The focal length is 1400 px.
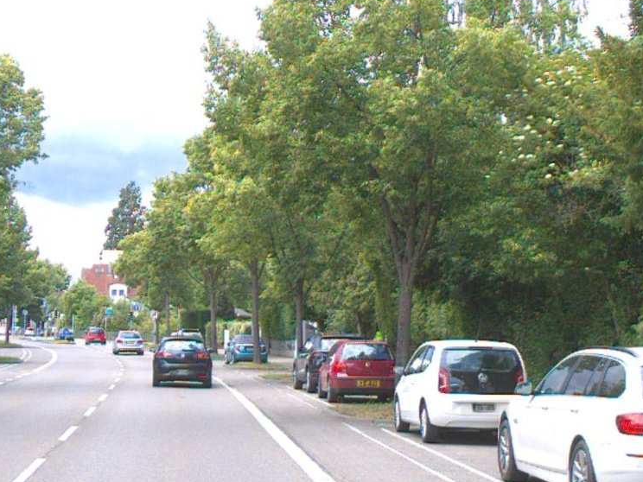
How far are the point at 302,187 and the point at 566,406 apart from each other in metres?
16.1

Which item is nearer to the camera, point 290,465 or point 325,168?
point 290,465

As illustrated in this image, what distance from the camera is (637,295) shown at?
25.4 metres

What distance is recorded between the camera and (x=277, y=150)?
2749cm

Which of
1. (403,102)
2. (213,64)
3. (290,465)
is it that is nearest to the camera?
(290,465)

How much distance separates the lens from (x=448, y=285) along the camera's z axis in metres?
33.8

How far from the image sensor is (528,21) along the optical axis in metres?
27.2

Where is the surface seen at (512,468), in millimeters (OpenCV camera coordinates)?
(2070, 2362, 15275)

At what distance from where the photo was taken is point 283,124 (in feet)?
85.4

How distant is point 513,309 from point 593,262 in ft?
22.1

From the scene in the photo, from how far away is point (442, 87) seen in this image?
80.4 ft

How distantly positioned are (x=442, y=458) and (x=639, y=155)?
4.82 m

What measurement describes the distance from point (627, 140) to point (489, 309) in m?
14.5

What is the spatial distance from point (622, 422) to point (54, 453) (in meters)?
8.25

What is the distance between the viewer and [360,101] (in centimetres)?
2680

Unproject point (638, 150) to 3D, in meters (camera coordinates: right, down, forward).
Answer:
(4.31, -1.16, 19.66)

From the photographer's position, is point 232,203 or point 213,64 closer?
point 213,64

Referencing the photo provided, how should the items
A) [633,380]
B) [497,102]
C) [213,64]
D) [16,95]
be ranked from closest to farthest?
[633,380] → [497,102] → [213,64] → [16,95]

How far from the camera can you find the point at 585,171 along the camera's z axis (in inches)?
900

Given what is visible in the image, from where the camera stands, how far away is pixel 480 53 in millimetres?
24336

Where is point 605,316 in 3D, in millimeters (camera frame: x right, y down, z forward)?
(5285, 1360, 26592)

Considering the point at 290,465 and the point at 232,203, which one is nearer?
the point at 290,465

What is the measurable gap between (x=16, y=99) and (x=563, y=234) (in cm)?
1607
